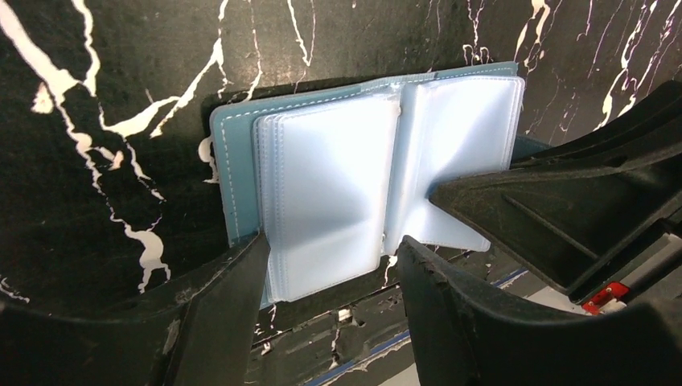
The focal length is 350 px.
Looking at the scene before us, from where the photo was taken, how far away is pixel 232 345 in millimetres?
102

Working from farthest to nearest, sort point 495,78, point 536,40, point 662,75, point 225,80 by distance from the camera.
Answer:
point 662,75 > point 536,40 > point 495,78 > point 225,80

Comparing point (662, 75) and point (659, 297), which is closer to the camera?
point (659, 297)

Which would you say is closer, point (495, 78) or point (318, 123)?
point (318, 123)

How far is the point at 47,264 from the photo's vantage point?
111 millimetres

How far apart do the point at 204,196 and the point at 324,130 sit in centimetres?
5.1

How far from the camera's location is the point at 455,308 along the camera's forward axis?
77 mm

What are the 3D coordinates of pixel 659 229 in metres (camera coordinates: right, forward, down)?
(0.132, 0.140, 0.013)

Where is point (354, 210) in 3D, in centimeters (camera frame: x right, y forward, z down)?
(0.9, 15.7, 0.6)

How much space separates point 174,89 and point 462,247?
0.565 feet

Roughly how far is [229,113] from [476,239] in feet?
0.51

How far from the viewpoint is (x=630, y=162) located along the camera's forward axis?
140 millimetres

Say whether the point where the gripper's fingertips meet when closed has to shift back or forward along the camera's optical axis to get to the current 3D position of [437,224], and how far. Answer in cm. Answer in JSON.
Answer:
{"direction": "forward", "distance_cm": 4.8}

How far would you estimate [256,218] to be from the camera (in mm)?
139

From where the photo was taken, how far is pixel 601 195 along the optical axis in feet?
0.50

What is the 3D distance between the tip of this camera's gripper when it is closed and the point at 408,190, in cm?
5.1

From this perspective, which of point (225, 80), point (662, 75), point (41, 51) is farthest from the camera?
point (662, 75)

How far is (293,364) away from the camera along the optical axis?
22.2cm

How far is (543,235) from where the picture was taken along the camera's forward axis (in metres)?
0.17

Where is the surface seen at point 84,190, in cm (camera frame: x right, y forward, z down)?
(-7.7, 10.6, -0.2)

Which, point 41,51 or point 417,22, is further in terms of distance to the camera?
point 417,22

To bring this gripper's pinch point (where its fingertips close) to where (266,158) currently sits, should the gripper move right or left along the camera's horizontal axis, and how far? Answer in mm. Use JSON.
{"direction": "left", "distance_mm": 22}

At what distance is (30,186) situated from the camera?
9.8 cm

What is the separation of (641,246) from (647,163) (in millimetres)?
35

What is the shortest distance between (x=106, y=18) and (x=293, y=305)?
0.15 m

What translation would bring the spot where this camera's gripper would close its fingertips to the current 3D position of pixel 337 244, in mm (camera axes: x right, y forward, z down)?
(4, 13, 4)

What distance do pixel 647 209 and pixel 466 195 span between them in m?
0.07
